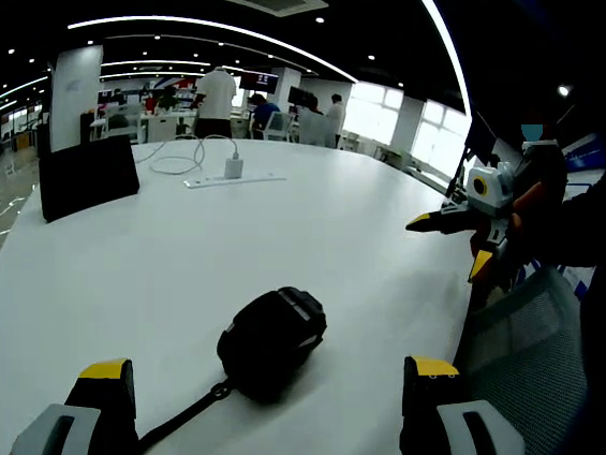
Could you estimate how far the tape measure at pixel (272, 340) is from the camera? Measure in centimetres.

The tape measure at pixel (272, 340) sits about 13 centimetres away.

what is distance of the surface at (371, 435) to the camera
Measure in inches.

5 inches or so.

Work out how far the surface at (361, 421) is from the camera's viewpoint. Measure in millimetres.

It's 149 millimetres away.

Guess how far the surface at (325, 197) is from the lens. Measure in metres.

The camera is 0.62 metres from the surface at (325, 197).

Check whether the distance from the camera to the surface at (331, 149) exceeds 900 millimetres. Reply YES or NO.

YES

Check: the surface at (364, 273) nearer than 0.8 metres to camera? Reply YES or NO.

YES

